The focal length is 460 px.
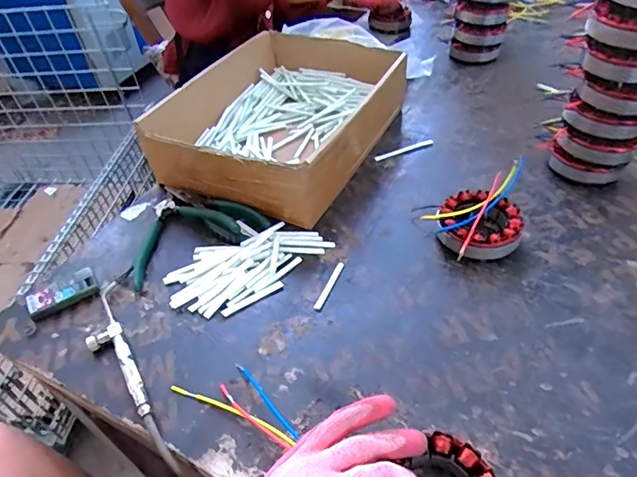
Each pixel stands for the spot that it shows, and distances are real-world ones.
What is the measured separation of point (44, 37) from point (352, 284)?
1.092 meters

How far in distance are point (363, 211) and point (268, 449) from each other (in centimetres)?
29.0

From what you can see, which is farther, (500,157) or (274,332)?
(500,157)

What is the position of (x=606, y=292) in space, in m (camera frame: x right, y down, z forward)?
(0.274, 0.052, 0.440)

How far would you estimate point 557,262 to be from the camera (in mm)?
473

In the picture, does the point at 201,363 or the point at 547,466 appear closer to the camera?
the point at 547,466

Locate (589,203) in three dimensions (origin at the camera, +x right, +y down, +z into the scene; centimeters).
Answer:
(31.4, -4.1, 53.6)

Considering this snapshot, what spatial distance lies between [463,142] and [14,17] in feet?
3.429

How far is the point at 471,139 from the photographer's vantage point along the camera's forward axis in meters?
0.650

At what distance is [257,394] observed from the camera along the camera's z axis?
39.3 centimetres

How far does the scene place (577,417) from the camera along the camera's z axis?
1.183ft

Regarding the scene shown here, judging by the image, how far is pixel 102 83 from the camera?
3.996ft

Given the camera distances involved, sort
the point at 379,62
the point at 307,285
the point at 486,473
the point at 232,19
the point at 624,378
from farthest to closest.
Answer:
the point at 232,19
the point at 379,62
the point at 307,285
the point at 624,378
the point at 486,473

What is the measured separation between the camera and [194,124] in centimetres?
65.7

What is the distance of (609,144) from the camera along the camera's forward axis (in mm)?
514

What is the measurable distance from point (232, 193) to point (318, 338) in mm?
216

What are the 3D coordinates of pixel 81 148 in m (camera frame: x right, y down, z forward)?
(-0.683, -0.258, 1.328)

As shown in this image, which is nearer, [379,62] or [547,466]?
[547,466]

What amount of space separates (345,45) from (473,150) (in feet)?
0.868

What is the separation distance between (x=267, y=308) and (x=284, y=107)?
0.372 meters

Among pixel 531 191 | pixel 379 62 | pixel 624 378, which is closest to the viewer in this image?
pixel 624 378

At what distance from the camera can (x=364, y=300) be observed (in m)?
0.456

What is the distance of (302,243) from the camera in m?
0.508
